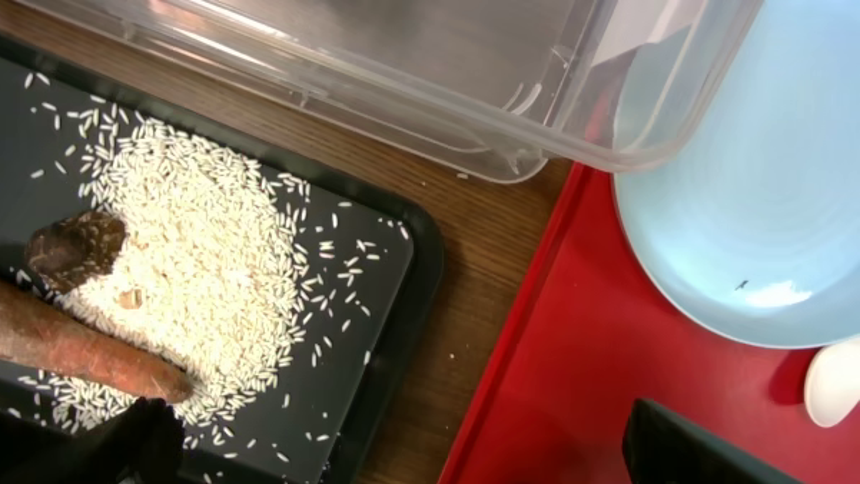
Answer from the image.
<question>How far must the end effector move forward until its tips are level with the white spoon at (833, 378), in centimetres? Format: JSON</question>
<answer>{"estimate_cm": 11}</answer>
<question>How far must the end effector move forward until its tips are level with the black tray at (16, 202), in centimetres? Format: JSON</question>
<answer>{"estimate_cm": 13}</answer>
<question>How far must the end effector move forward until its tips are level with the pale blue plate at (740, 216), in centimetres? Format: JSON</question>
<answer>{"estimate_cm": 14}</answer>
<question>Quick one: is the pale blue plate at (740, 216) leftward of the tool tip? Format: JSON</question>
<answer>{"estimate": false}</answer>
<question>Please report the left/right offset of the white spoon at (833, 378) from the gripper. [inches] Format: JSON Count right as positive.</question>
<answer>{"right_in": 9}</answer>
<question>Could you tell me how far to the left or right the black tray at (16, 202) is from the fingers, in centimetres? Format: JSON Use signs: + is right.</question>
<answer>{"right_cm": -18}</answer>
